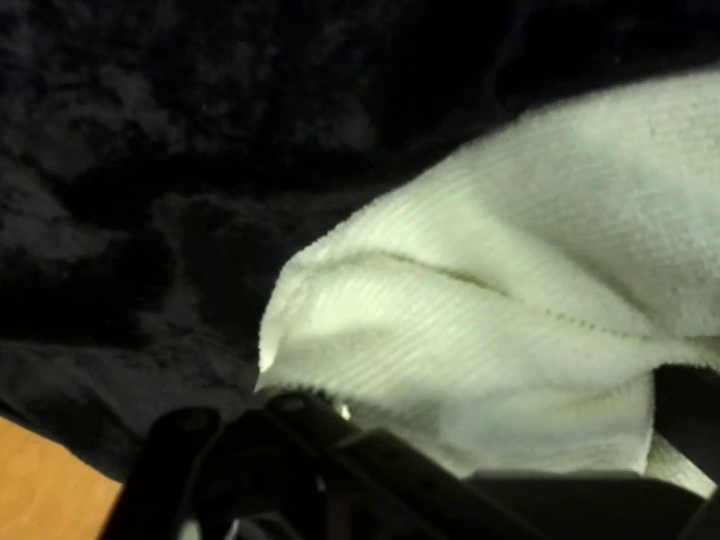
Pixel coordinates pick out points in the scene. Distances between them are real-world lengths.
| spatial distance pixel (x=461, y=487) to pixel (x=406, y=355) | 52 millimeters. |
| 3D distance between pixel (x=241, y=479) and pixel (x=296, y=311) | 46 millimeters. |
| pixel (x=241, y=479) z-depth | 111 millimeters. |
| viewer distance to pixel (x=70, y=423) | 224 millimeters. |
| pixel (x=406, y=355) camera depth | 133 millimeters. |
